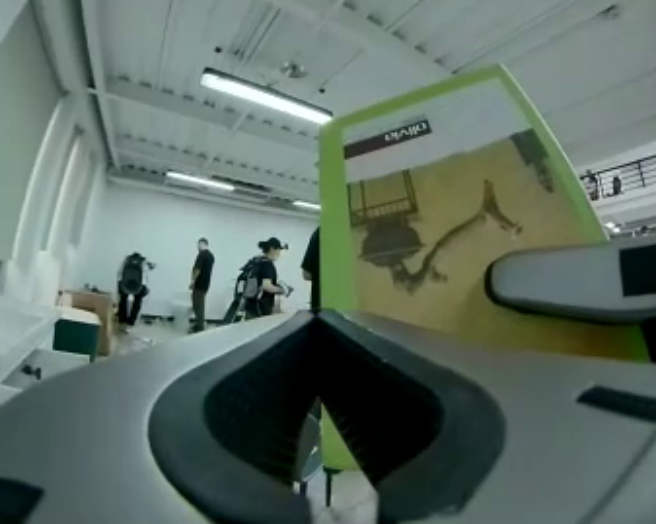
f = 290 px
Question: Need the camera-distance difference: point (x=117, y=252) minus point (x=182, y=41). Report lengths in feet.
Answer: Approx. 8.6 ft

Question: Determine whether point (x=507, y=215) is positioned farther from the camera than point (x=240, y=250).
Answer: No

Question: Could you figure out which of point (x=236, y=65) and point (x=493, y=6) is farther away?
Answer: Point (x=236, y=65)

Question: Camera-to-point (x=160, y=71) range? Report lengths in feet.
Answer: Approx. 6.9 ft

Question: What is the true 3D distance from point (x=493, y=6) to point (x=236, y=65)? Report lengths in feet.
Answer: Approx. 6.9 ft

